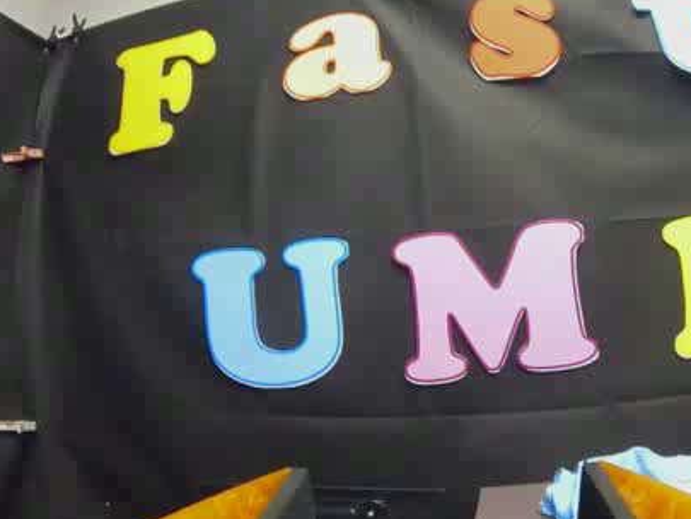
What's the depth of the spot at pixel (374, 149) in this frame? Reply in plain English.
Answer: Seen from the camera, the spot at pixel (374, 149) lies at a depth of 42.3 in.
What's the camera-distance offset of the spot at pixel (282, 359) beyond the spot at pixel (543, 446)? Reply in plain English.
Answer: From the camera, the spot at pixel (282, 359) is more distant than the spot at pixel (543, 446) by 5.9 in.
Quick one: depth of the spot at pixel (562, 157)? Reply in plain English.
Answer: The distance from the camera to the spot at pixel (562, 157) is 38.4 in.
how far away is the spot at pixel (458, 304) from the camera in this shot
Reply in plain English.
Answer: The spot at pixel (458, 304) has a depth from the camera of 38.4 in.
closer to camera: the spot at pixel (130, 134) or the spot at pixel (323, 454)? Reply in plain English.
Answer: In this photo, of the spot at pixel (130, 134) and the spot at pixel (323, 454), the one closer to the camera is the spot at pixel (323, 454).
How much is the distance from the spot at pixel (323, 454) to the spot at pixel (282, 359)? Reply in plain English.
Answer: Between the spot at pixel (323, 454) and the spot at pixel (282, 359), the distance is 8.6 in.
